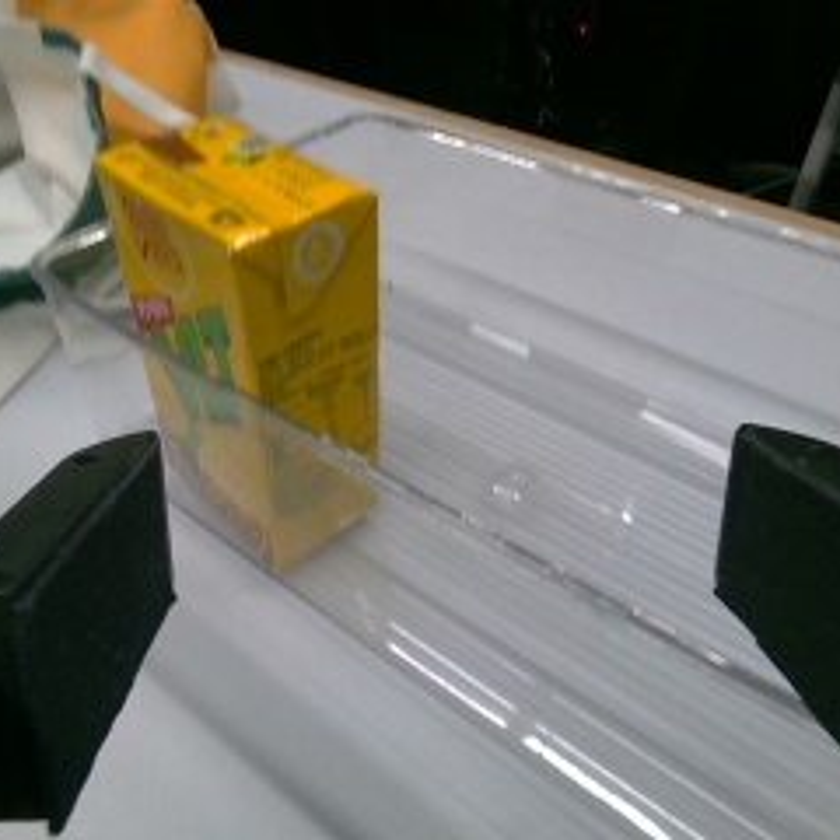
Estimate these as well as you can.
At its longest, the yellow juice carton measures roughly 11.2 centimeters.
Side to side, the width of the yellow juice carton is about 6.1 centimeters.
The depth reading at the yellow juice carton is 16.0 centimeters.
